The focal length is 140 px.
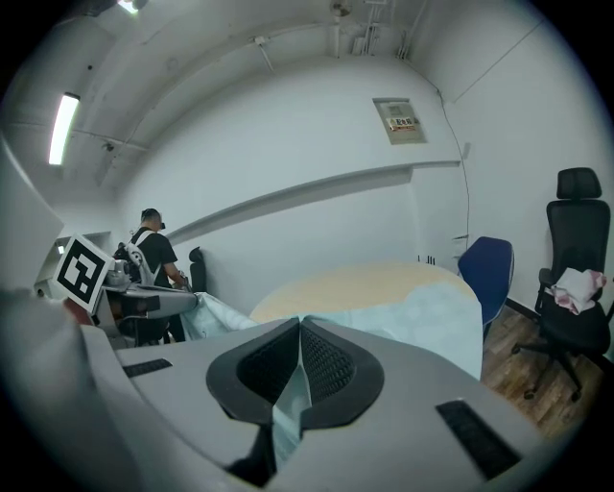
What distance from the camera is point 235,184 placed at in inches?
48.35

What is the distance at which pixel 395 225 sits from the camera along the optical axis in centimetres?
127.0

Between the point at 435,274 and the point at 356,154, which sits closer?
the point at 435,274

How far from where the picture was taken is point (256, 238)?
144.8 centimetres

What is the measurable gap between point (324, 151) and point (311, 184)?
307 mm

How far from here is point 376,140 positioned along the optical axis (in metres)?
1.035

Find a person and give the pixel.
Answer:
(152, 255)

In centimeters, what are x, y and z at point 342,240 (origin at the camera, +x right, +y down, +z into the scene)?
(35.3, -5.4, 135.2)

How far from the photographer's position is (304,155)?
1.126 m

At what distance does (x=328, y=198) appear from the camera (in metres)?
1.310

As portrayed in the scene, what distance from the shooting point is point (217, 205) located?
128.2cm

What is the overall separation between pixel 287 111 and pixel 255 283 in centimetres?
177.7

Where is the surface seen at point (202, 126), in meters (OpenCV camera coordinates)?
(-1.172, -1.367, 1.157)

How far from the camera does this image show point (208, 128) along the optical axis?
1.157 meters

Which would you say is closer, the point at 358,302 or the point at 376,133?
the point at 358,302

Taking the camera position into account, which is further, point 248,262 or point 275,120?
point 248,262

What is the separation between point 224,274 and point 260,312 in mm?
1192

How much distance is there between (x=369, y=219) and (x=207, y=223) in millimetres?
1758
